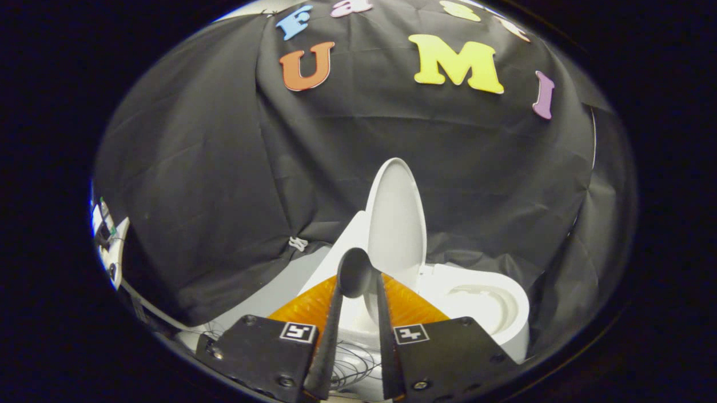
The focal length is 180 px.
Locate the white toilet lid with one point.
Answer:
(395, 219)

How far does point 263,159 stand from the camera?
3.114 feet

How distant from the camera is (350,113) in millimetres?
787

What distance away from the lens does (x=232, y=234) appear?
2.796 ft

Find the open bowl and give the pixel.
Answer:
(488, 307)

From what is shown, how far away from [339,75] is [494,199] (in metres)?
1.07

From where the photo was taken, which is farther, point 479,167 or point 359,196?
point 359,196

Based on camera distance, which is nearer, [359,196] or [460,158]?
[460,158]

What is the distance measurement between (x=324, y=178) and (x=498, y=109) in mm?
1018

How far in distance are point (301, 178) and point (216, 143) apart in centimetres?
58.4

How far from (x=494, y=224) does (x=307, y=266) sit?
4.086 feet

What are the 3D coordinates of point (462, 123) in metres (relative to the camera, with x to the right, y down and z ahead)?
(0.446, -0.393, 0.639)

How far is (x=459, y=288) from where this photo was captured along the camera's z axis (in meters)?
0.45

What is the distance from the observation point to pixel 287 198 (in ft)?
3.73

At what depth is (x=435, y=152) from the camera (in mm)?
772

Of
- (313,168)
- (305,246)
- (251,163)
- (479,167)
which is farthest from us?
(305,246)

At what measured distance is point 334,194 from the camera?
43.65 inches

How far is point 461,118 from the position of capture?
0.62 metres

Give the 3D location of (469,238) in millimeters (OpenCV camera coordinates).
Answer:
(691, 262, 983)
